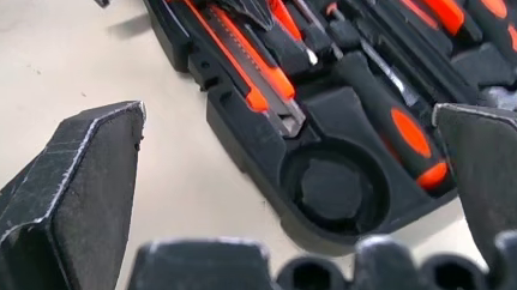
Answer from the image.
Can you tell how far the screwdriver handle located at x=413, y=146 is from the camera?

Depth: 260 mm.

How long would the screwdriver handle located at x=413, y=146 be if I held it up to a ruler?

About 93 mm.

